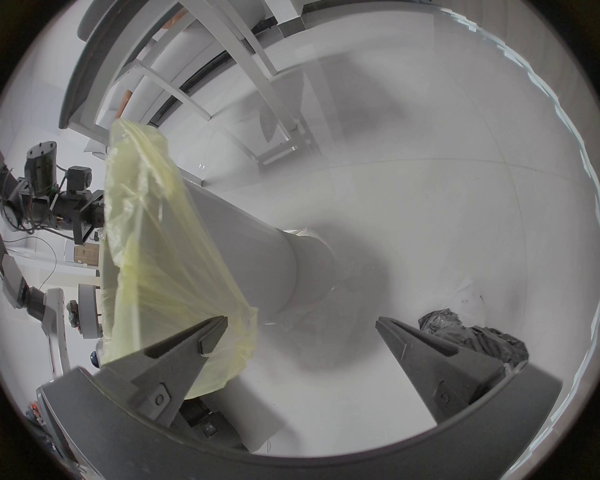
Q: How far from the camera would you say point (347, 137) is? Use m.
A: Approximately 0.279 m.
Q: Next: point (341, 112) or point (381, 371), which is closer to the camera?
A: Point (381, 371).
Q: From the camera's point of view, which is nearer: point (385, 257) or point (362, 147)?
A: Point (385, 257).
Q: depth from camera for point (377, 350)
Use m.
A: Approximately 0.202 m.
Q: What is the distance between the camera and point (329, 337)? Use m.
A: Approximately 0.235 m.
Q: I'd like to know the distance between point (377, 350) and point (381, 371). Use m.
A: Approximately 0.039 m.
